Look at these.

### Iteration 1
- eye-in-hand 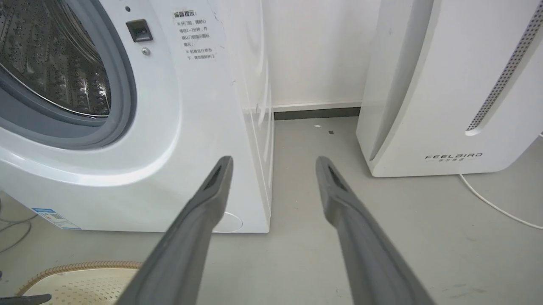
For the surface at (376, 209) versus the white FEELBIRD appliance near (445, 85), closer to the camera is the white FEELBIRD appliance near (445, 85).
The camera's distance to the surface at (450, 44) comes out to 334 mm.
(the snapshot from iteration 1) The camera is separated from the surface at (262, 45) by 568 mm.
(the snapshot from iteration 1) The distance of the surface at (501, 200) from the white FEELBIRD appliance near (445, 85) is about 410 mm.

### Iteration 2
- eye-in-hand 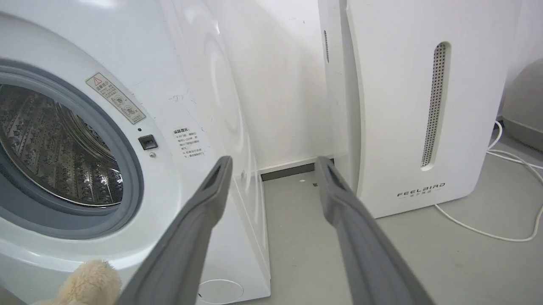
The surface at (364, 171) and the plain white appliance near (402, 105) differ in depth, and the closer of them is the plain white appliance near (402, 105).
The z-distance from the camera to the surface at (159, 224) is 400 mm.
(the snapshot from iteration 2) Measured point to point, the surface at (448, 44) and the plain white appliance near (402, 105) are 140 mm apart.
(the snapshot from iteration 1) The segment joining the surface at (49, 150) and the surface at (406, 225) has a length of 784 mm.

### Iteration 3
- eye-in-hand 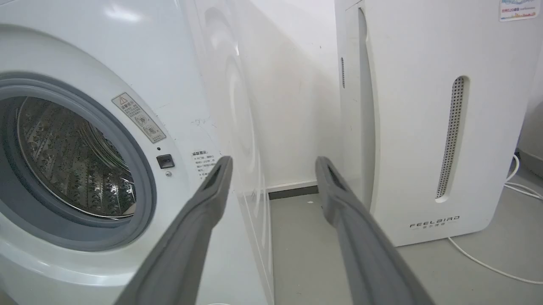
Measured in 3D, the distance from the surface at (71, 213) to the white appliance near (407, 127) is 767 mm.
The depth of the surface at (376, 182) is 518 mm.
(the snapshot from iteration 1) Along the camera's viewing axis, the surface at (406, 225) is 517 mm out.
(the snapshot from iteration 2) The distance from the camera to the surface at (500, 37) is 398 mm.
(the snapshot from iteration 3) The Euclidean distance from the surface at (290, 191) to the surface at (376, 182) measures 484 mm.
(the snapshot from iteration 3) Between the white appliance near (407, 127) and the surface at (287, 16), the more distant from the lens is the surface at (287, 16).
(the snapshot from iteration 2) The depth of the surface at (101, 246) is 418 mm.
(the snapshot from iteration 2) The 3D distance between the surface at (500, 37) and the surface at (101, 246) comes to 927 mm.
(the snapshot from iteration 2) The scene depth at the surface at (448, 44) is 402 mm.
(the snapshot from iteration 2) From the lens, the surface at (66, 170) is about 614 mm away.
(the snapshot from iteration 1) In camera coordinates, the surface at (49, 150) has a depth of 368 mm.
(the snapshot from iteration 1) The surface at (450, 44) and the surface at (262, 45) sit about 412 mm from each other.
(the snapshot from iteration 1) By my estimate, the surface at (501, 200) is 524 mm from the camera.
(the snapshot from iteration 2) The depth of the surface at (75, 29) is 230 mm.
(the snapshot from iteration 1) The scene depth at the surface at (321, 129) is 827 mm.
